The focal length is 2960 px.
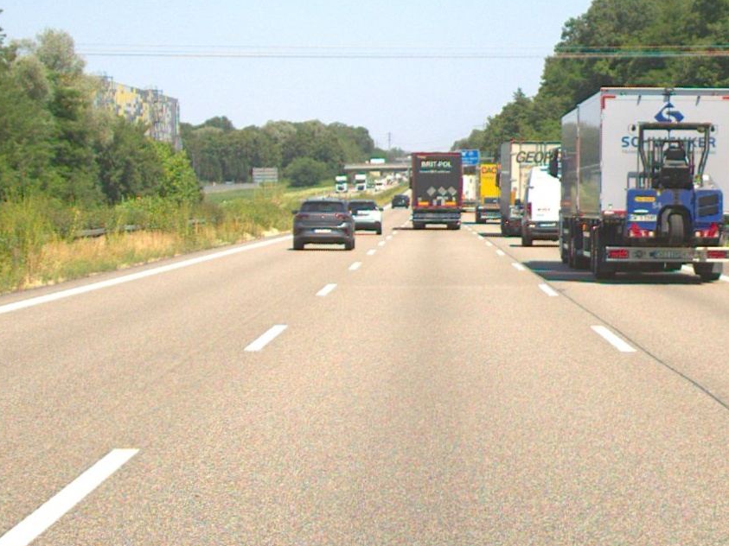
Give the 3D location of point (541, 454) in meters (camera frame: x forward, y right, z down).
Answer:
(17.68, 1.06, 1.08)

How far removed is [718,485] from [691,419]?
15.2 ft

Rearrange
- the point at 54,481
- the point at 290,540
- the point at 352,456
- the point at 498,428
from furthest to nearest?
the point at 498,428 > the point at 352,456 > the point at 54,481 > the point at 290,540

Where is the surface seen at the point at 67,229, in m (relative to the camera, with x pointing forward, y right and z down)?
(57.76, -5.76, -0.84)

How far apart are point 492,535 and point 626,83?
40502 mm

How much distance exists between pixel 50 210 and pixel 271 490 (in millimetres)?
41889

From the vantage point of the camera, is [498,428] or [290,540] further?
[498,428]

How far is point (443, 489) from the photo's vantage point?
15614mm

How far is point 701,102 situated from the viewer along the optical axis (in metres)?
53.8

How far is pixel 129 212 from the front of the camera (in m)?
74.9

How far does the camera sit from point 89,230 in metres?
64.9

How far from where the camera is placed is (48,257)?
49764mm

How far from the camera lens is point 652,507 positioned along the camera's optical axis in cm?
1474

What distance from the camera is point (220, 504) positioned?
1475 cm

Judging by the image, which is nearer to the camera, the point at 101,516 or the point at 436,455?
the point at 101,516

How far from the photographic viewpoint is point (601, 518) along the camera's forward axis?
1413cm

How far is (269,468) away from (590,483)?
1.92m

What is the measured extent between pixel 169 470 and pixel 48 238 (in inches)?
1592

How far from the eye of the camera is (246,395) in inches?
909

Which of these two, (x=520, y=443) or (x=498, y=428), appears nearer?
(x=520, y=443)

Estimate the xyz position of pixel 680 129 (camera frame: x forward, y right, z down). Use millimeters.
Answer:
(53766, 5743, -2605)

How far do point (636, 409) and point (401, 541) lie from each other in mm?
8020

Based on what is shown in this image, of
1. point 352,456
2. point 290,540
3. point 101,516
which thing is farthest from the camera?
point 352,456
